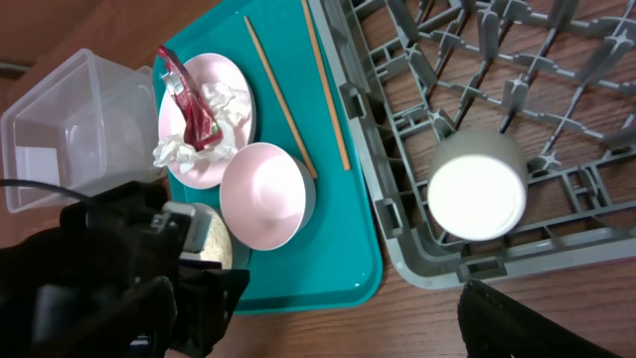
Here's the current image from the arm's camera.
whats the distance to the bowl at (268, 189) from the gripper fingers
Report lengths in centimetres. Number only.
Answer:
31.6
whats the distance to the grey rack at (435, 262) from the gripper fingers
Report lengths in centimetres. Number only.
Answer:
19.0
whats the distance to the teal tray at (319, 273) from the gripper fingers
Report lengths in centimetres. Number only.
Answer:
29.9
